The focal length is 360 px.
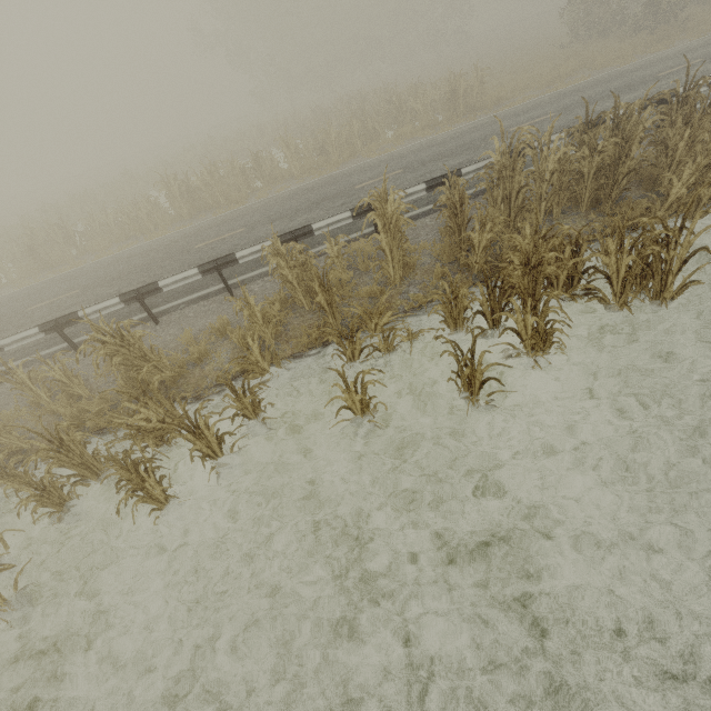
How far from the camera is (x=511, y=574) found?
3865mm

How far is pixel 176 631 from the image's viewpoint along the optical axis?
432 cm

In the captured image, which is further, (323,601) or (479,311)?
(479,311)

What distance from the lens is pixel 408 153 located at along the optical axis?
14.0 m

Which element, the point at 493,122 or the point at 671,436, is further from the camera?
the point at 493,122

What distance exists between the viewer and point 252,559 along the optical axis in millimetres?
4734

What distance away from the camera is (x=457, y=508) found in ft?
14.9

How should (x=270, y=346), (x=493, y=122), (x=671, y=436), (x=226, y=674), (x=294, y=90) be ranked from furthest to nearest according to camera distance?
(x=294, y=90) > (x=493, y=122) > (x=270, y=346) > (x=671, y=436) > (x=226, y=674)

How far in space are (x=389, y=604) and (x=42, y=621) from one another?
15.8 ft

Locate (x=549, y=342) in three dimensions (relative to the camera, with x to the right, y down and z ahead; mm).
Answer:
(2833, -187, 5195)

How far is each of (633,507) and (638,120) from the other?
7.54 metres

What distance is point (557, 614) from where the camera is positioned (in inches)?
139

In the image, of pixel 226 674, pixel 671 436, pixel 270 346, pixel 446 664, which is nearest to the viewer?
pixel 446 664

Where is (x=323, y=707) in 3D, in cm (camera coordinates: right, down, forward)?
(-31, 343, 347)

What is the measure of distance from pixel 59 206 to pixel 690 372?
103ft

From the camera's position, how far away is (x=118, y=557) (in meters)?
5.29

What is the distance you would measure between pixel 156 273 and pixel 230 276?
323 centimetres

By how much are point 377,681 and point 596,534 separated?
2.76 m

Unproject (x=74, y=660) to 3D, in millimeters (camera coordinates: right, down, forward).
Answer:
(-3458, 3760, 4383)

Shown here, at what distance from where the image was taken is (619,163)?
6.70 metres

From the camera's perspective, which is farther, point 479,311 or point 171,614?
point 479,311
